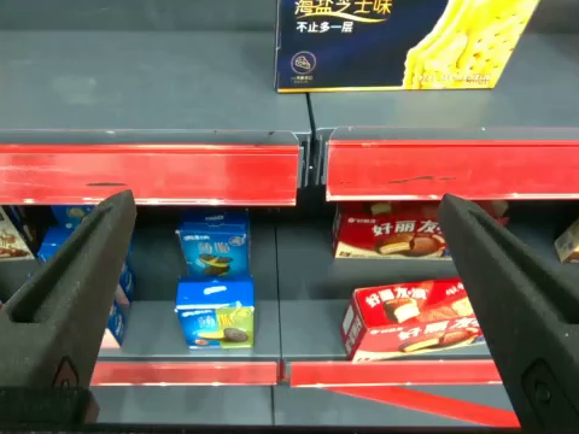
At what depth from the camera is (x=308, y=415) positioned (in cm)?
69.2

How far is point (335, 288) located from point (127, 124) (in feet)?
1.544

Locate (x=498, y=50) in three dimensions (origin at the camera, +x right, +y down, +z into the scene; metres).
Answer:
(0.139, -0.111, 0.271)

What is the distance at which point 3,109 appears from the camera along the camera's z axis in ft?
0.823

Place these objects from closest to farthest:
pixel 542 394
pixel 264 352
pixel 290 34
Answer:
pixel 542 394 → pixel 290 34 → pixel 264 352

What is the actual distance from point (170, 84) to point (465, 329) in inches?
19.08

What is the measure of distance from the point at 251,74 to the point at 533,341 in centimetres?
26.3

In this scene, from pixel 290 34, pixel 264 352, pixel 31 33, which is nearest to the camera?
pixel 290 34

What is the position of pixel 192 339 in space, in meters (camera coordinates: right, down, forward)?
(-0.136, 0.172, 0.541)

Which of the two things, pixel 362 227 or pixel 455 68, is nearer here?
pixel 455 68

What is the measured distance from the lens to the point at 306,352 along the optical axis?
0.584 metres

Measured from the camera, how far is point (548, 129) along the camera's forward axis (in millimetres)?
264

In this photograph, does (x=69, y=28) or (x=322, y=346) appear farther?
(x=322, y=346)

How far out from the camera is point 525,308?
8.6cm

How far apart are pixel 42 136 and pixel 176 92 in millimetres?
93

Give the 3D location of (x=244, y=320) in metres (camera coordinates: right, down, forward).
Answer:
(-0.059, 0.134, 0.506)

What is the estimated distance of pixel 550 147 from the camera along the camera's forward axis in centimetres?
26.3

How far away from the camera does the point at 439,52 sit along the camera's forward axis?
26.8cm

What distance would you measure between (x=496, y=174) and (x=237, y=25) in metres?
0.243

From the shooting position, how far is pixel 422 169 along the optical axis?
0.264 meters

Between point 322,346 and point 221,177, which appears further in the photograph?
point 322,346

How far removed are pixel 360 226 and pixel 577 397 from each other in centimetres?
56.3

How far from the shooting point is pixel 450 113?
27.2 cm
